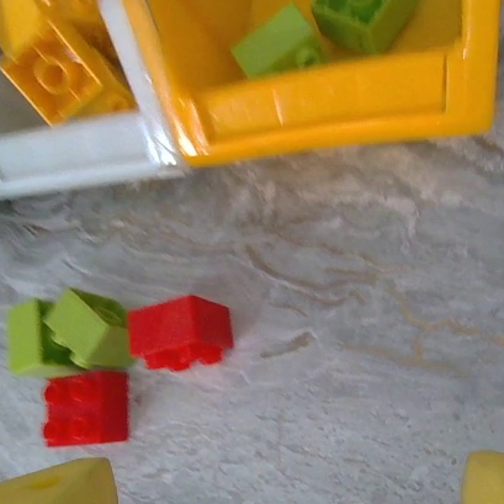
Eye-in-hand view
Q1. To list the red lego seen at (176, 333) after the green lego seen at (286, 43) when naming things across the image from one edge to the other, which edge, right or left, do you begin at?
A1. Right.

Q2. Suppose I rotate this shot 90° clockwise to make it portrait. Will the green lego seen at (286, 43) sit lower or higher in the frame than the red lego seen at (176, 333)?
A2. Lower.

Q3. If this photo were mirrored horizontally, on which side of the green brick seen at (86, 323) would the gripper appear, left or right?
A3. Left.

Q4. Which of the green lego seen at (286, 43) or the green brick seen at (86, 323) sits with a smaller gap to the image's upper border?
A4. The green lego.

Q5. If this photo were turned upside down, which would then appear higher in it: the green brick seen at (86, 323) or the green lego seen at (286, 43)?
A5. The green brick.

